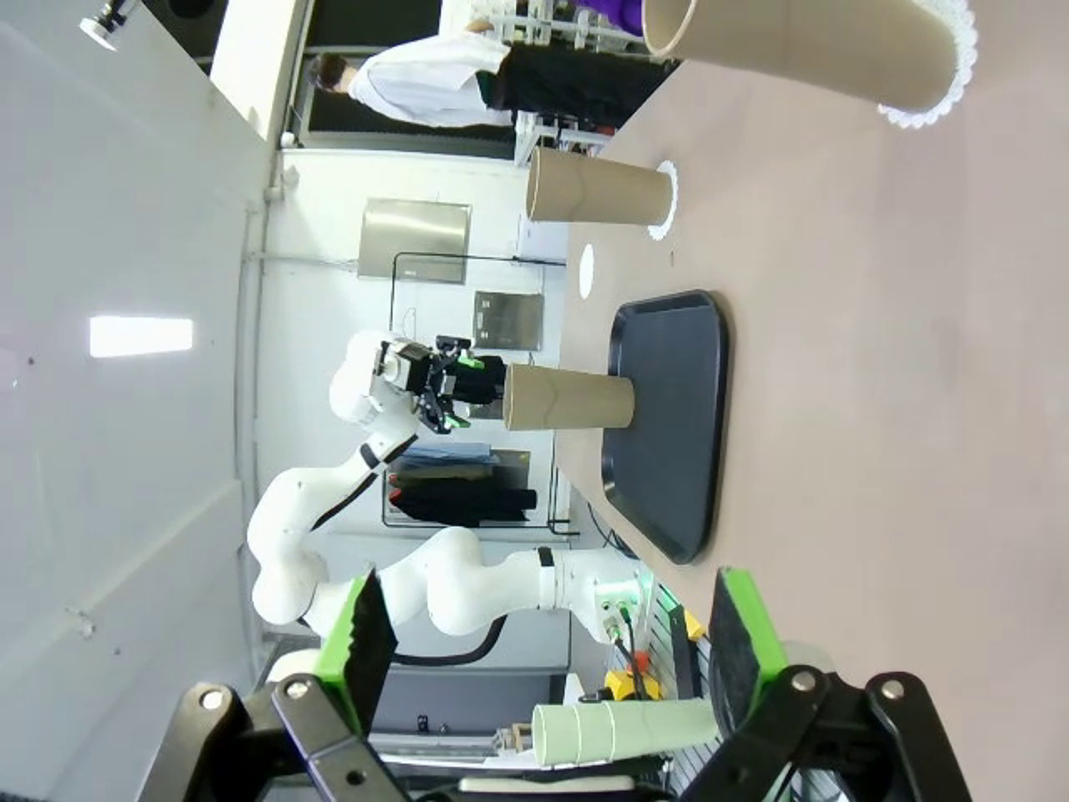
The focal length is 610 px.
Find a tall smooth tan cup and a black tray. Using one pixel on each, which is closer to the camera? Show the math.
Tall smooth tan cup: pixel (881, 50), depth: about 22.1 cm
Black tray: pixel (670, 343), depth: about 63.7 cm
Compare the depths: 22.1 < 63.7
Closer to the camera: tall smooth tan cup
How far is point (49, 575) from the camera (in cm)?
172.9
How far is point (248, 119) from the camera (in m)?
3.66
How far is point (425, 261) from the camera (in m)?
4.28
